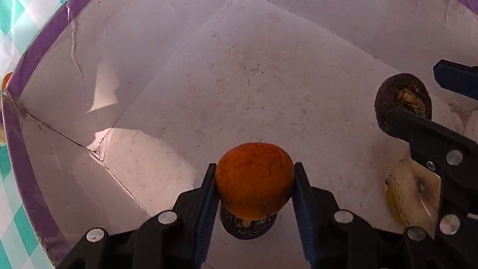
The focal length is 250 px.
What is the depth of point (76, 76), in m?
0.151
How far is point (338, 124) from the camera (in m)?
0.198
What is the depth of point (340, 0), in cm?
20.2
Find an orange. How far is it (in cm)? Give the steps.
Location: (254, 175)
Opposite edges: (215, 181), (293, 181)
Apparent size = 293 - 215 = 78 px
True size ≈ 3.3 cm
Distance from the camera = focal length × true size / apparent size = 250 × 3.3 / 78 = 10.6 cm
